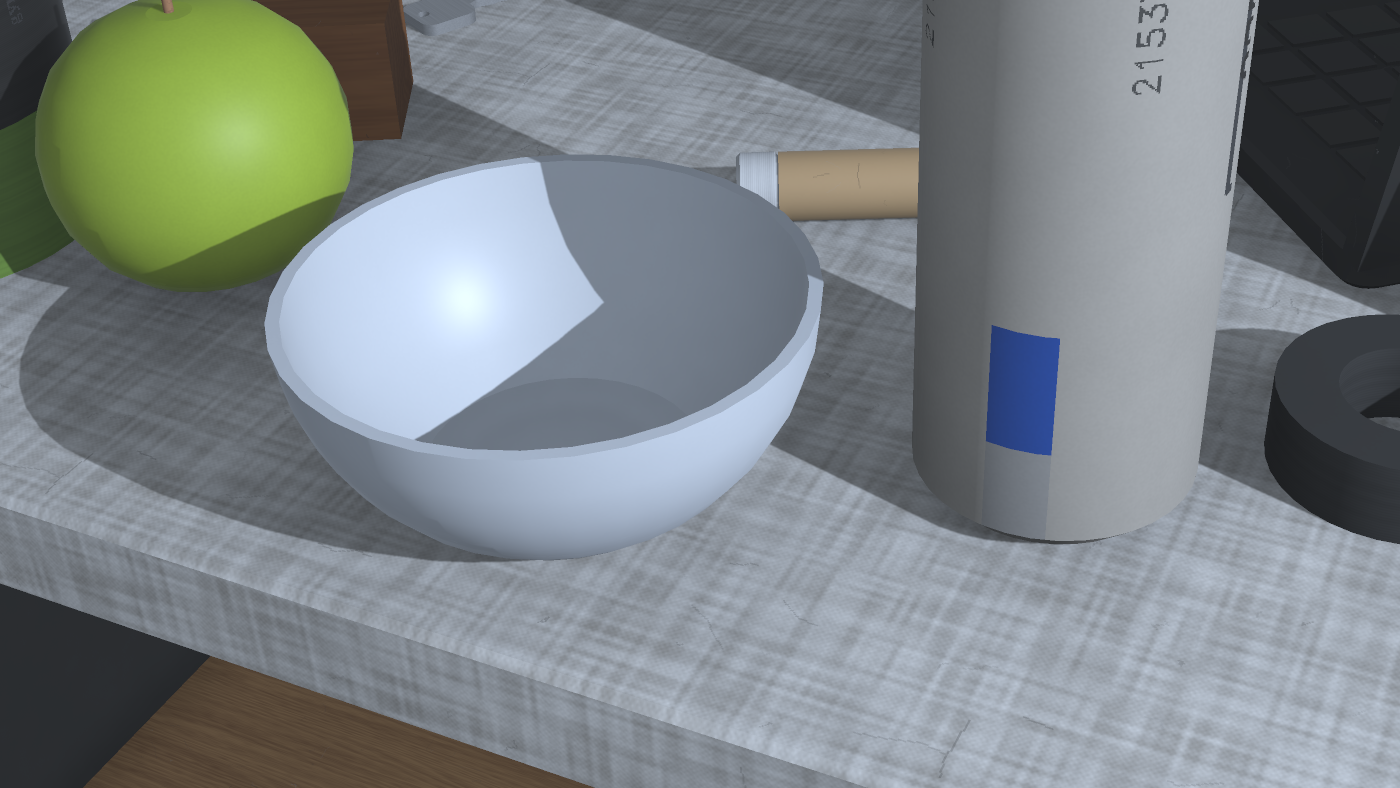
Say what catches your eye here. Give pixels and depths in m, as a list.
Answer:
- key (442, 15): 0.638 m

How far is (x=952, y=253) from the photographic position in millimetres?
388

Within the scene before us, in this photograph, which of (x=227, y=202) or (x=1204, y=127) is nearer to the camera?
(x=1204, y=127)

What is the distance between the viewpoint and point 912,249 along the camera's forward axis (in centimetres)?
51.9

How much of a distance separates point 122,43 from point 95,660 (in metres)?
0.791

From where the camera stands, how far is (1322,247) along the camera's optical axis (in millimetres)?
501

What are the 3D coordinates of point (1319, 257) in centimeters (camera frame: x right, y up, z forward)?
(15.6, 3.4, 50.3)

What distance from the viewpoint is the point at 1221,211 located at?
0.382m

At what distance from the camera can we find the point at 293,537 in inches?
17.09

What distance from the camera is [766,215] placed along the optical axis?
1.442ft

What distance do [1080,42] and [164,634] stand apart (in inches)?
9.54

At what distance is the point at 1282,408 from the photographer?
1.400ft

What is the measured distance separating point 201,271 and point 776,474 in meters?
0.154

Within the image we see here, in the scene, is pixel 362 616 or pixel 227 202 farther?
pixel 227 202

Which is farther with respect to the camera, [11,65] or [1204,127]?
[11,65]

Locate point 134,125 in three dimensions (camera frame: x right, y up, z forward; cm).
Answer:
(-13.3, 6.3, 46.9)

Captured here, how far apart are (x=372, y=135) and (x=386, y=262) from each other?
5.30 inches

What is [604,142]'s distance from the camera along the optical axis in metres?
0.573
